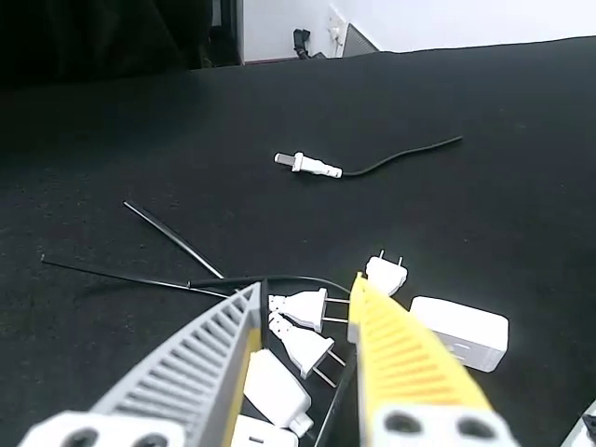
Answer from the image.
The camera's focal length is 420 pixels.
i need the depth for the spot at pixel <494, 399>
Give it in m.
0.229 m

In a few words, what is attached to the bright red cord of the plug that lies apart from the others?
The cord is black, not red; a white plug.

Let me know whether the spot at pixel <219, 192> is farther from the camera than 0.2 m. Yes or no?
Yes

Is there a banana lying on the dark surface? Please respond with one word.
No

So how far away from us is the spot at pixel <216, 258> in this picture, in m?
0.277 m

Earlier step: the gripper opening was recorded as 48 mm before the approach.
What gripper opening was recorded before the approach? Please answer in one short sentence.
The recorded gripper opening was 48 mm.

Is the distance from the camera to the white socket seen at <461, 330> smaller than the distance from the camera to the spot at pixel <19, 24>? Yes or no?
Yes

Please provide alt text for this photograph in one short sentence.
A gripper is positioned above white electrical plugs with dark cords on a black surface.

